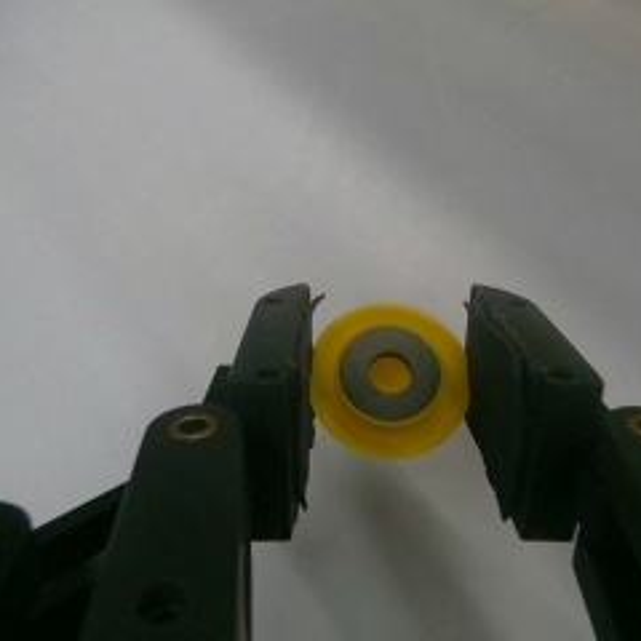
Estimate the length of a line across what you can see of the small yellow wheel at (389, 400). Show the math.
Real span ≈ 2.3 cm
Edges: (389, 305), (389, 458)
Apparent span = 458 - 305 = 153 px
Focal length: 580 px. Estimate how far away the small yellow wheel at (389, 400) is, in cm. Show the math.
Depth = focal length × real span / apparent span = 580 × 2.3 / 153 = 8.7 cm
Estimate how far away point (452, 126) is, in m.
0.191
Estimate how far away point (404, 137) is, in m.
0.188
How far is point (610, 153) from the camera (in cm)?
18.3
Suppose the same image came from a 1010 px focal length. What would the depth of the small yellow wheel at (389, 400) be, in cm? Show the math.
Depth = focal length × real span / apparent span = 1010 × 2.3 / 153 = 15.2 cm
